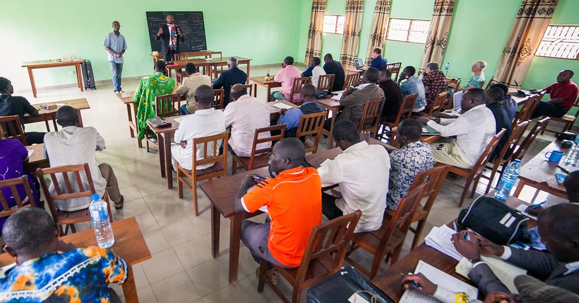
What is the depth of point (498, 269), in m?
1.51
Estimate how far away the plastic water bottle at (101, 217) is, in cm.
175.2
